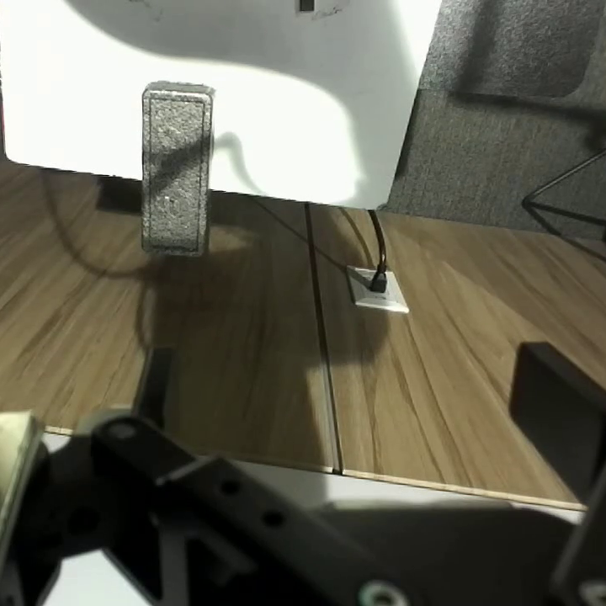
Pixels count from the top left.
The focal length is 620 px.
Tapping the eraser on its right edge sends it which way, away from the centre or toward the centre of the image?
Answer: Away from the centre.
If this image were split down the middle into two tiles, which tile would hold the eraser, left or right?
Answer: Left.
